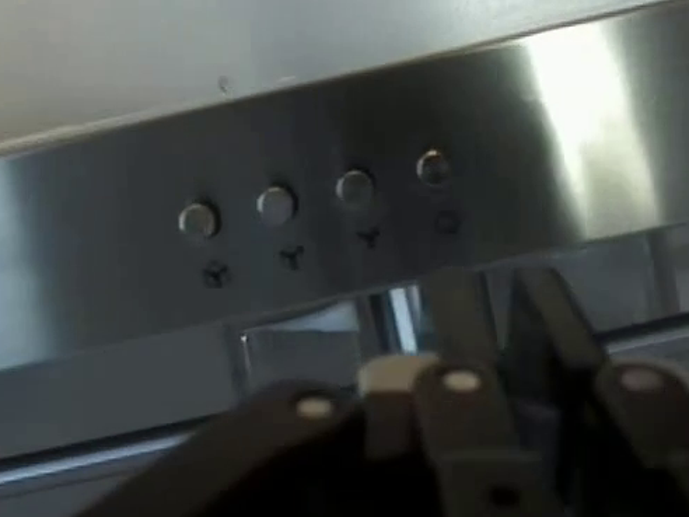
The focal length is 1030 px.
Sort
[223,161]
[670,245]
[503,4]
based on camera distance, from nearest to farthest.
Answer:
[223,161]
[670,245]
[503,4]

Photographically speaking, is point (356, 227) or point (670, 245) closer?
point (356, 227)

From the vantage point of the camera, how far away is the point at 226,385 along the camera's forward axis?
0.26 meters

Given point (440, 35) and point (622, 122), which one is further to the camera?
point (440, 35)

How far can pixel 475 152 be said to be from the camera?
9.06 inches

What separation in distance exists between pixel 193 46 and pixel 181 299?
55.4 centimetres

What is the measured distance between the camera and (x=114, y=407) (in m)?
0.26

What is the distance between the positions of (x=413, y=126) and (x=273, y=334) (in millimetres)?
63

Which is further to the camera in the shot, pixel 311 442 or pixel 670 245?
pixel 670 245

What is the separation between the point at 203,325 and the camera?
23.6 cm

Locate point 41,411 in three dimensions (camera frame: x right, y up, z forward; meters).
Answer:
(-0.078, -0.039, 0.262)

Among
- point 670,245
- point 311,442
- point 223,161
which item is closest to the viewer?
point 311,442

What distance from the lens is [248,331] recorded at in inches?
9.89

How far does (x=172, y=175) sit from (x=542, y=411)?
0.12 m

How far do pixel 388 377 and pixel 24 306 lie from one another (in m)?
0.13

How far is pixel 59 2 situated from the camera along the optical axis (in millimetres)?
749

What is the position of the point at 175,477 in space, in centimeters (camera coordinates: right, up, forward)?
(-1.7, -2.2, 10.6)

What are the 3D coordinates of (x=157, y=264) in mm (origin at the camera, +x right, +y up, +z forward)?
(-43, -1, 232)

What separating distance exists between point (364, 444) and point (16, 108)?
0.71 meters

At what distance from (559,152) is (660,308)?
0.06m

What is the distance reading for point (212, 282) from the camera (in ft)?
0.77

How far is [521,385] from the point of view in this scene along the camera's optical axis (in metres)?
0.14

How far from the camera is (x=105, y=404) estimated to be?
26.1cm
